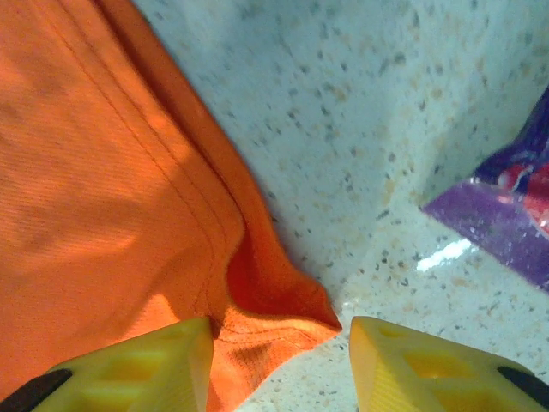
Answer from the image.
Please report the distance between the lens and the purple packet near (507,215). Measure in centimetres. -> ~9 centimetres
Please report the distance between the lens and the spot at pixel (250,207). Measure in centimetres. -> ~11 centimetres
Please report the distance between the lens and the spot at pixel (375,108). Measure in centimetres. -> ~10 centimetres
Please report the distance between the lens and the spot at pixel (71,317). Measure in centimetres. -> ~13 centimetres
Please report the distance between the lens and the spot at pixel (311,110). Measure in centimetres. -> ~10 centimetres
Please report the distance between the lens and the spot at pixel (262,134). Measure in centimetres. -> ~11 centimetres
